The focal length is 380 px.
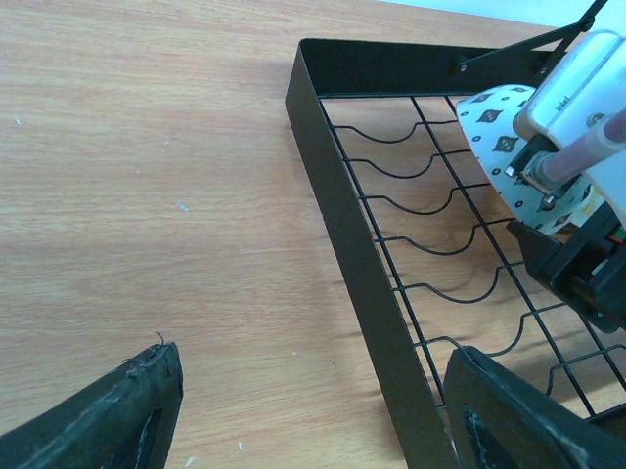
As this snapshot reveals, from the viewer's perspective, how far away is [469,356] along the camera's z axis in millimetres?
83

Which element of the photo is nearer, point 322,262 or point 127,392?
point 127,392

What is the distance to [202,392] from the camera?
210 millimetres

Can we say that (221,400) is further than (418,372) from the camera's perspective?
Yes

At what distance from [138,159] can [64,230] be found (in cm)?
7.0

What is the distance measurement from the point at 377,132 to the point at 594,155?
0.692 feet

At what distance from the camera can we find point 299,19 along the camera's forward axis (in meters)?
0.412

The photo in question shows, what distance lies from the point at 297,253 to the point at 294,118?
10.1 cm

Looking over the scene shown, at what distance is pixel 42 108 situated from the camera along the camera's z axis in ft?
0.918

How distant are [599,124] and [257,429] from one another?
21.0 cm

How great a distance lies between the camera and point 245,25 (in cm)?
38.4

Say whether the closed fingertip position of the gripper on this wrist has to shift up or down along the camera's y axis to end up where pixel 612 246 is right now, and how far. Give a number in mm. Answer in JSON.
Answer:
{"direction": "up", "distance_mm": 27}

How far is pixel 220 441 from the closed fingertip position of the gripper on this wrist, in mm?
139

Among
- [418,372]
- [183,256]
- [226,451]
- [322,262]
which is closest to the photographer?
[418,372]

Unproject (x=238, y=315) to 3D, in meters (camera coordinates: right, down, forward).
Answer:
(-0.044, 0.051, 0.236)

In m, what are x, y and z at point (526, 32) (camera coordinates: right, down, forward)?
(0.295, -0.272, 0.516)

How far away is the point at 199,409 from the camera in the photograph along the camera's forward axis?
205 mm

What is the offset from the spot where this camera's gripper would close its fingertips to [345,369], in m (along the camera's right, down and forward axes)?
(0.021, 0.051, 0.139)

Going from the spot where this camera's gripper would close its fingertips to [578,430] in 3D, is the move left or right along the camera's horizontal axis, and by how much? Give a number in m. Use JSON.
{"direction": "right", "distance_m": 0.038}

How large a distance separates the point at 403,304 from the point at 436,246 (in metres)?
0.060

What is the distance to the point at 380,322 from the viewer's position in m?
0.202

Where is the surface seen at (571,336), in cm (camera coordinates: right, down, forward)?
(19.5, 7.8, 28.2)

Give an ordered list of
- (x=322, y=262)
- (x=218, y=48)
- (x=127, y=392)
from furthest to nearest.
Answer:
(x=218, y=48) → (x=322, y=262) → (x=127, y=392)

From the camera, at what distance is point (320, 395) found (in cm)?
22.3

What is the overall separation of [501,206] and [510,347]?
0.126 m

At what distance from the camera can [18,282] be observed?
21.7 centimetres

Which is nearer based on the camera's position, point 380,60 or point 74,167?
point 74,167
